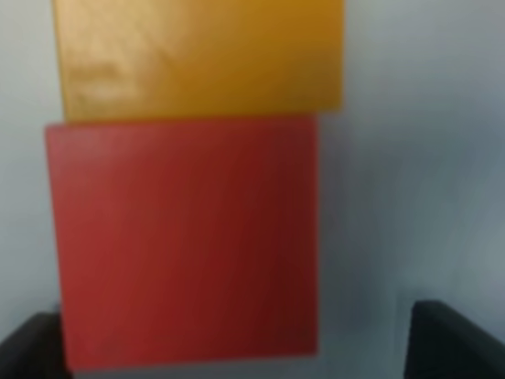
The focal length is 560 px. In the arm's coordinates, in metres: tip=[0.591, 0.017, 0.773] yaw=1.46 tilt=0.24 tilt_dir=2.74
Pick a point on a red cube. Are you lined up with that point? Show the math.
Red cube: at (186, 244)
Where the gripper would land: (221, 320)
Gap right in the picture ≈ -0.010 m
Gap up in the picture ≈ 0.027 m
Picture right, in the arm's axes = (cos(yaw), sin(yaw)) = (cos(1.46), sin(1.46)) = (0.111, 0.994)
Picture up, in the arm's axes = (-sin(yaw), cos(yaw)) = (-0.994, 0.111)
Move = gap right × picture right + gap up × picture up = -0.010 × (0.111, 0.994) + 0.027 × (-0.994, 0.111) = (-0.028, -0.007) m
Target = tip + move = (0.591, 0.017) + (-0.028, -0.007) = (0.563, 0.010) m
Length of the move = √((-0.028)² + (-0.007)²) = 0.029 m
Lined up (within 0.02 m)? 0.029 ≥ 0.02, so no
